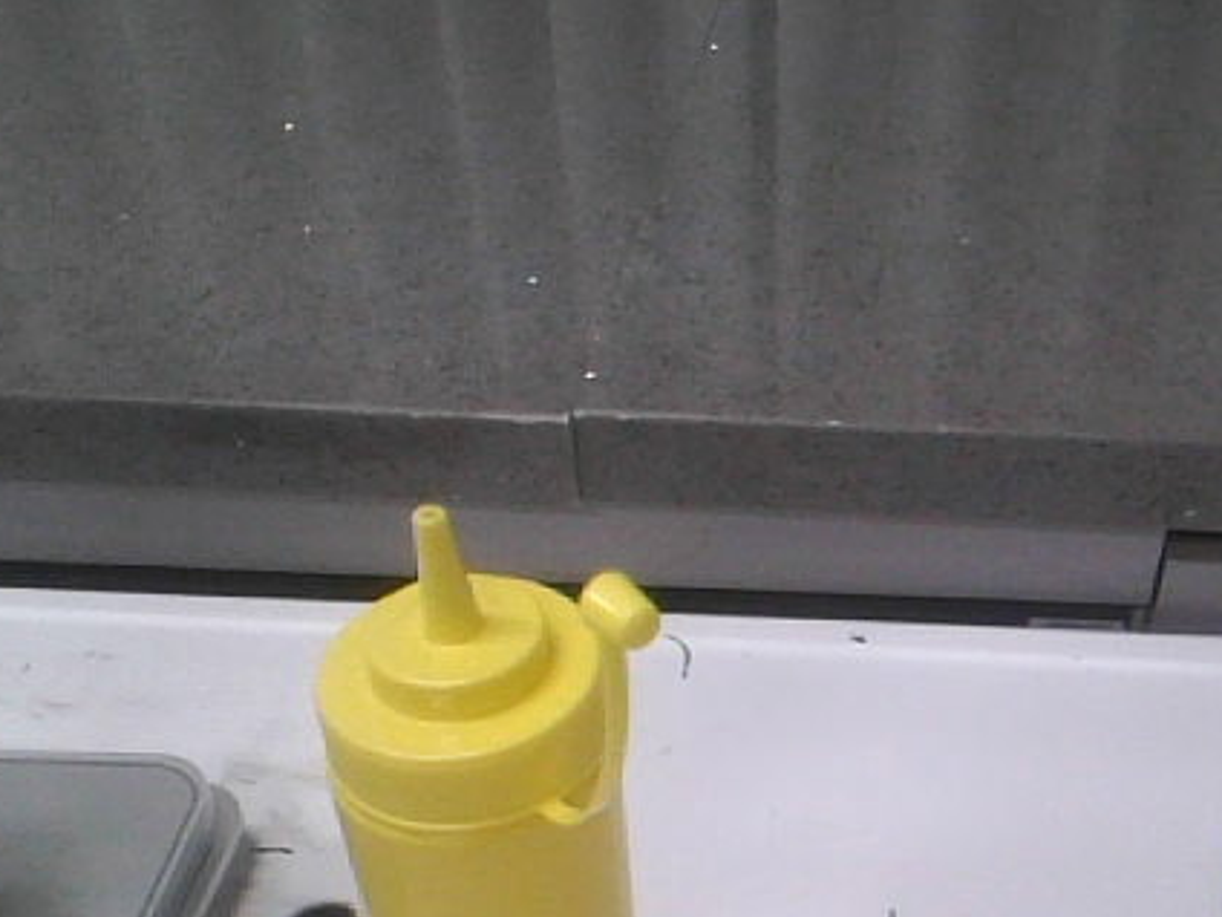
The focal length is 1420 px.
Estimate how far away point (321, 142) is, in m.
0.71
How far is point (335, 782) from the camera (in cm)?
29.4
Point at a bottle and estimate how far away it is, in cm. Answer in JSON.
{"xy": [476, 690], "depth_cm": 28.1}
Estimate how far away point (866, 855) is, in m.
0.47
